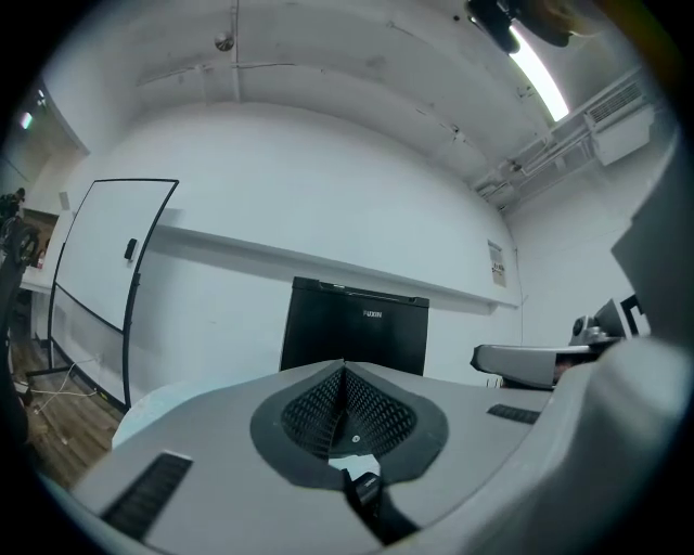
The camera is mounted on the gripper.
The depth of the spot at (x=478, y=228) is 1.57 metres.
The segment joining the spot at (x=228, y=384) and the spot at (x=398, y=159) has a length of 2.26 metres.
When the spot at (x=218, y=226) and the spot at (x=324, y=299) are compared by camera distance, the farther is the spot at (x=218, y=226).
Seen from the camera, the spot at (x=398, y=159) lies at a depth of 1.36 metres.
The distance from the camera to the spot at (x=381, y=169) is 1.25 metres.
